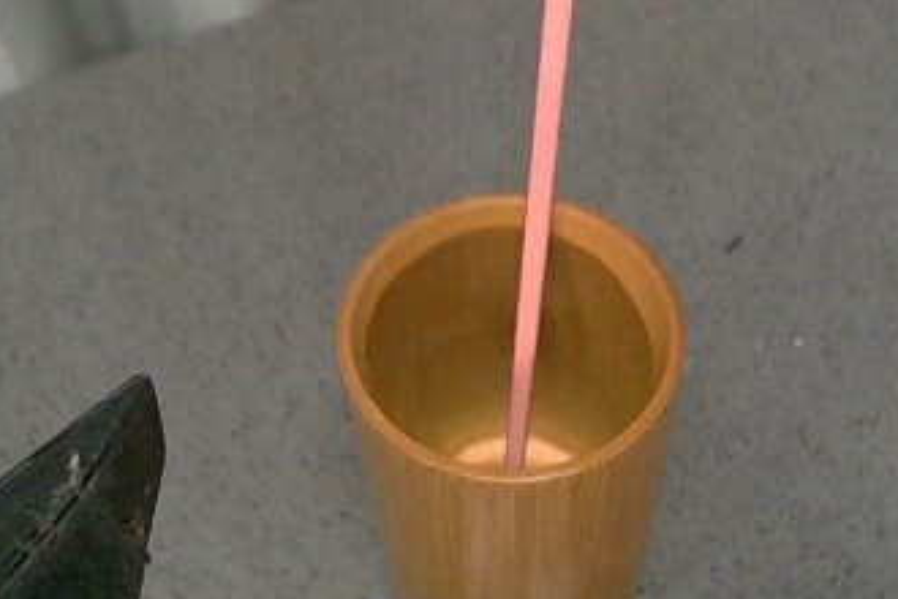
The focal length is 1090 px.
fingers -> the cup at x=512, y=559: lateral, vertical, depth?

left 0.4 centimeters / down 13.6 centimeters / forward 9.6 centimeters

